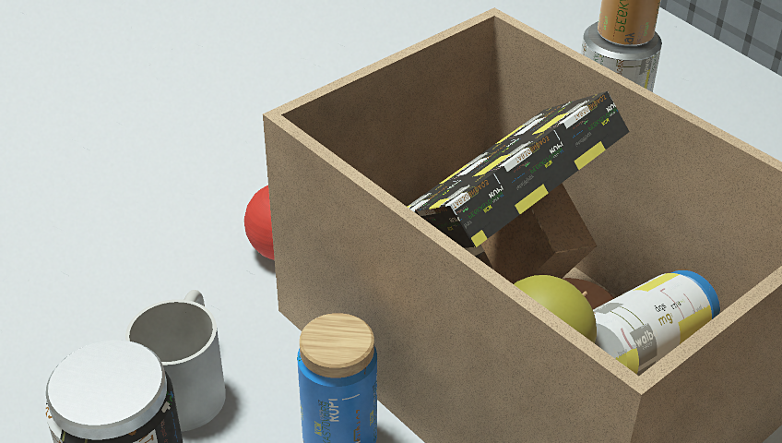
Input: What distance separates the box near (521, 169) from the camera? Tell me briefly.
Output: Approximately 82.2 centimeters.
Input: Estimate how far from the lens the jar near (337, 380) is. Tell me briefly.
Output: I'd estimate 80.6 centimeters.
Input: Who's farther from the camera here, the spot at (453, 171) or the spot at (652, 311)? Tell me briefly.
Output: My answer is the spot at (453, 171).
Input: In this picture, how far from the camera is the spot at (191, 10)? Tell me briefly.
Output: 142.1 centimeters or so.
Input: Give me the depth of the spot at (622, 280). Tell me briefly.
Output: It's about 100.4 centimeters away.
Input: Estimate the distance between the camera and the spot at (673, 207). Tell me briefly.
Output: Depth: 91.3 centimeters.
Input: How far does the camera sit from the spot at (595, 44)? Tell me briefly.
Output: The camera is 102.2 centimeters from the spot at (595, 44).
Input: What's the z-distance of the spot at (488, 21) from the camera? Tell me briefly.
Output: About 98.0 centimeters.
